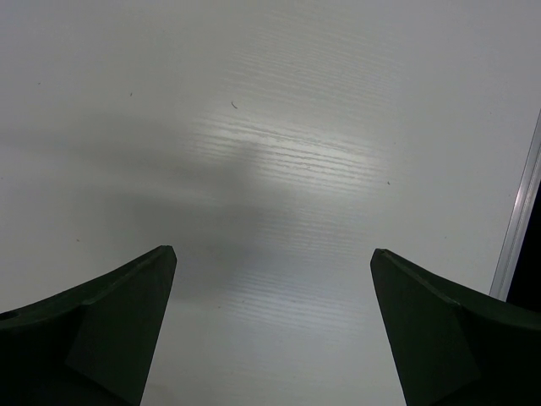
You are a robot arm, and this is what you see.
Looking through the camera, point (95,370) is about 3.3in away.
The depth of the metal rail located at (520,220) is 11.3in.
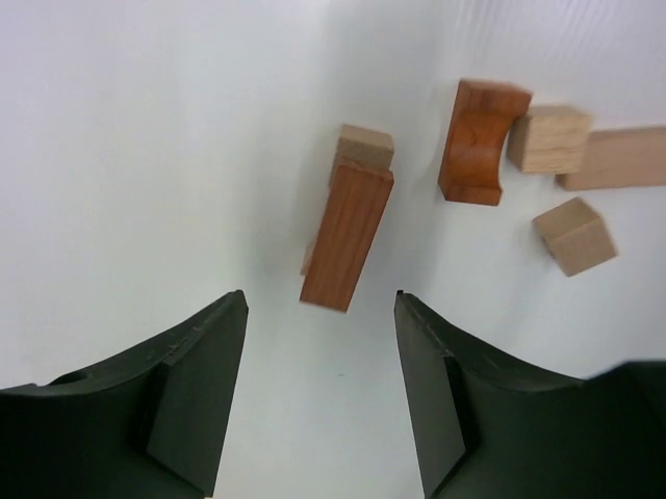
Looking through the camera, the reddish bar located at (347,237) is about 8.6in away.
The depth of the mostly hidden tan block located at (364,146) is 8.2in.
